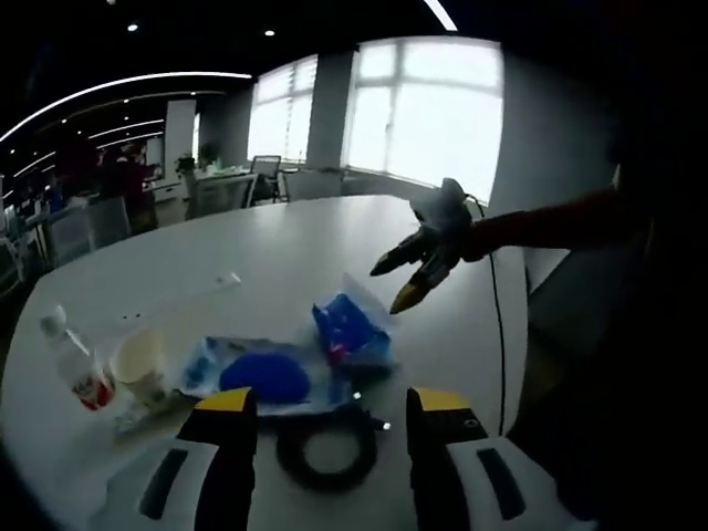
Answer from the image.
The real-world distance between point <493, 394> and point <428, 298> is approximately 25 centimeters.
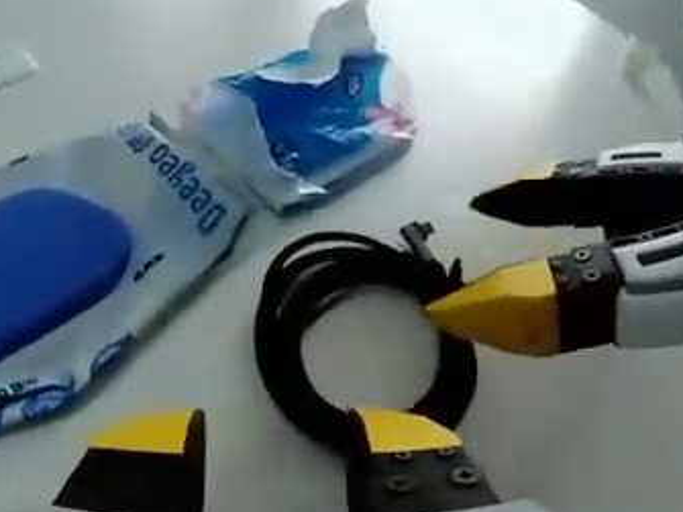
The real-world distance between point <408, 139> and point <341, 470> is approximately 22 centimeters.
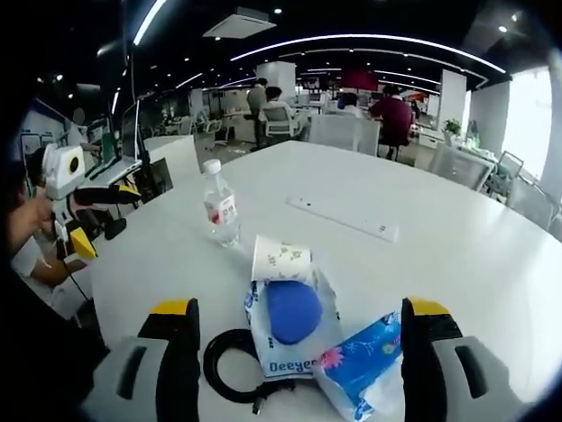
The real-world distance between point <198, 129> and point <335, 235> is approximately 521 centimeters.
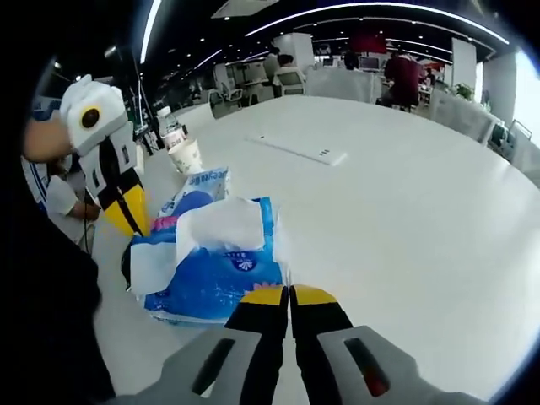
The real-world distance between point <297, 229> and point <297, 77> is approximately 279 centimeters.
